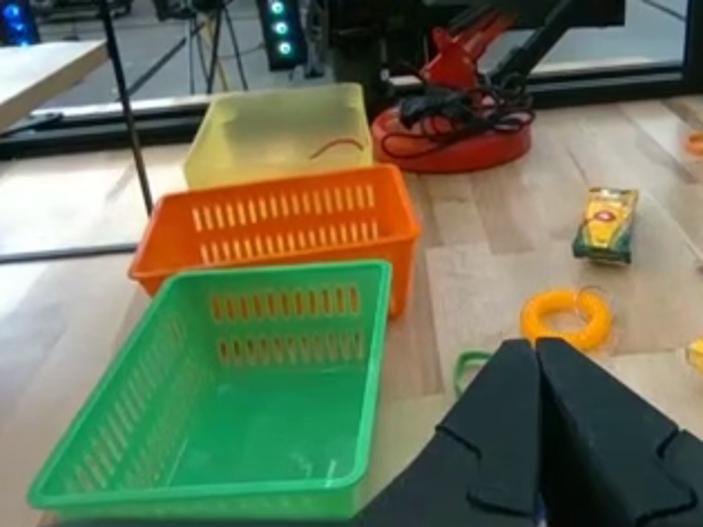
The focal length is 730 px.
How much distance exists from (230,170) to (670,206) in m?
0.36

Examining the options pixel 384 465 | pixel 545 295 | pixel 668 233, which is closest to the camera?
pixel 384 465

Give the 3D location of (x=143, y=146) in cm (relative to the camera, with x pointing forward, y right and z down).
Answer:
(75.7, -20.2, -11.7)

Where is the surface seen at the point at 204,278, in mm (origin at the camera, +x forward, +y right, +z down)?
(375, -71, 7)

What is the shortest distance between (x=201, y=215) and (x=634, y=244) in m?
0.28

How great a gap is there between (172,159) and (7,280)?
21.8 cm

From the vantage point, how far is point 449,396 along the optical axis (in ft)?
1.17

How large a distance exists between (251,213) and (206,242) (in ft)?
0.11

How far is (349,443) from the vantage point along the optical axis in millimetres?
338

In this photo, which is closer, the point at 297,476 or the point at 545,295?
the point at 297,476

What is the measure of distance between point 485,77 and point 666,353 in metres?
0.41

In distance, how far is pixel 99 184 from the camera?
0.68 metres

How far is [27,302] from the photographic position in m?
0.50

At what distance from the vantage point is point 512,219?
51.4 centimetres

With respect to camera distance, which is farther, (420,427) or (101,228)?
(101,228)

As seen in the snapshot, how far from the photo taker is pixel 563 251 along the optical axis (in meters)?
0.46

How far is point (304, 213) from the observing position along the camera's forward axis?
486 millimetres

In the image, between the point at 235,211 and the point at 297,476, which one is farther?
the point at 235,211

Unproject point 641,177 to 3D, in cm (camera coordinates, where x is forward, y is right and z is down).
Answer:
(54.8, 23.1, -6.9)

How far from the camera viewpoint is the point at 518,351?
9.8cm

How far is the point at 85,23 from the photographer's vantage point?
5246 millimetres

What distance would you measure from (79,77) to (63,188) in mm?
243

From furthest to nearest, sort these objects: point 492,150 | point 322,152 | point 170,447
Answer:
point 322,152 → point 492,150 → point 170,447
